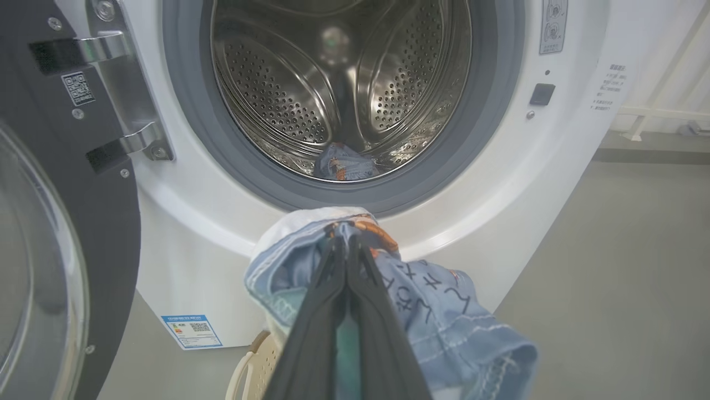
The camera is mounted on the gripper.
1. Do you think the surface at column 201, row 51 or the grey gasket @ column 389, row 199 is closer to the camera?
the surface at column 201, row 51
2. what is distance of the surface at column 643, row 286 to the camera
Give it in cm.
64.0 centimeters
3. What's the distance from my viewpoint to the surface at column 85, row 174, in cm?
18.3 centimeters
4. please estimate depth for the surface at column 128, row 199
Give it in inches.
8.8 inches
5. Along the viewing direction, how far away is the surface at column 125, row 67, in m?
0.207 meters
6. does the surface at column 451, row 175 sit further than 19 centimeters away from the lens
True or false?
true
